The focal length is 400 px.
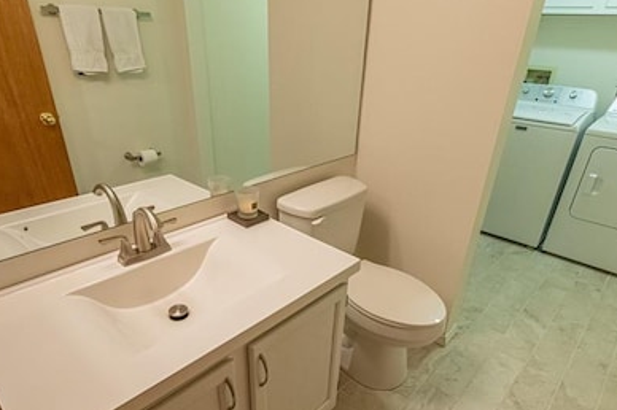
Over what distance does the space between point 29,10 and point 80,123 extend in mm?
288

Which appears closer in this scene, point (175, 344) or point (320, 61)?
point (175, 344)

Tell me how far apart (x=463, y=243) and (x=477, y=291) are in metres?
0.88

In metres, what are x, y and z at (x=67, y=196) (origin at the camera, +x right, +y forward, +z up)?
(-0.72, 1.19, 0.02)

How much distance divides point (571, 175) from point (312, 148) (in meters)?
1.96

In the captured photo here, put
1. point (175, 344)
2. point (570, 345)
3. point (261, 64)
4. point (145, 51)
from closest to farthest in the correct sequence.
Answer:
point (175, 344)
point (145, 51)
point (261, 64)
point (570, 345)

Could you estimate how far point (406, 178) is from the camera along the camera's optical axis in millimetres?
1964

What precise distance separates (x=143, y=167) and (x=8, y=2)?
0.52 metres

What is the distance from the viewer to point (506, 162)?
2.97 meters

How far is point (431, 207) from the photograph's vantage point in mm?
1918

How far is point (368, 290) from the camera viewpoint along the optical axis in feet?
5.59

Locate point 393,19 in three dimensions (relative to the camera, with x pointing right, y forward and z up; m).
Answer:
(0.36, 1.79, 0.77)

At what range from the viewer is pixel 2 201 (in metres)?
1.07

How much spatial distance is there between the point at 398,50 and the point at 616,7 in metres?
1.96

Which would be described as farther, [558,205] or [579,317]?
[558,205]

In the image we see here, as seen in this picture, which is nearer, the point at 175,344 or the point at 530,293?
the point at 175,344

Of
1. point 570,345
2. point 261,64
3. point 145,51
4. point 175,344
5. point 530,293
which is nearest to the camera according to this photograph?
point 175,344

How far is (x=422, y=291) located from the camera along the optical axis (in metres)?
1.72

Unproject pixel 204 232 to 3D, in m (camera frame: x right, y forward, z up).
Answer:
(-0.37, 1.41, -0.11)

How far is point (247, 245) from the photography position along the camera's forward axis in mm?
1347

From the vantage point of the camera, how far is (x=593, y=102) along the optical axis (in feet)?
9.94

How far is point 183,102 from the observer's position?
144 cm

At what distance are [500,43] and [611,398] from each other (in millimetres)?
1677
